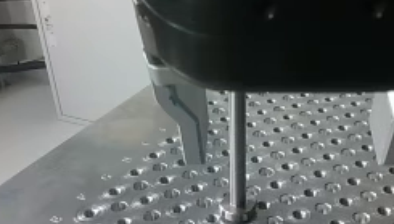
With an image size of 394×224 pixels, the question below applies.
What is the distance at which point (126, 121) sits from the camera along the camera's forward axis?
350 millimetres

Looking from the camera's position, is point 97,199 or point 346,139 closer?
point 97,199

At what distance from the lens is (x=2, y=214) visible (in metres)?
0.265

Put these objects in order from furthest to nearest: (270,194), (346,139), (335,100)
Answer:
(335,100)
(346,139)
(270,194)

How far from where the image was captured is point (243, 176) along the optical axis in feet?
0.796

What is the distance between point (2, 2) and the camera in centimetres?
195.8

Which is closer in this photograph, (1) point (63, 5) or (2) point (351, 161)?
(2) point (351, 161)

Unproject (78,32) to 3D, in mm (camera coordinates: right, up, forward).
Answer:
(-366, 244, 1586)

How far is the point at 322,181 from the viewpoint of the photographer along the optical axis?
0.274 m

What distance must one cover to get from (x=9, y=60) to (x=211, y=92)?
72.45 inches

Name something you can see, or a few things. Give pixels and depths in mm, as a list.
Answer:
- thin upright post (237, 152): 235 mm

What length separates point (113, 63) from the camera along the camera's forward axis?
1587 millimetres

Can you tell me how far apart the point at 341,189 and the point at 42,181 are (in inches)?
6.69

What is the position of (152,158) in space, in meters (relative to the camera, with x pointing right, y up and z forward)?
(-0.027, -0.029, 0.305)

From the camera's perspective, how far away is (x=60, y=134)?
172.5 cm

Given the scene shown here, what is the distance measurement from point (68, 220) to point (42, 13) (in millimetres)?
1461

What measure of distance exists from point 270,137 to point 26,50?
1.867 meters

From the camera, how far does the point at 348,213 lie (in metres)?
0.248
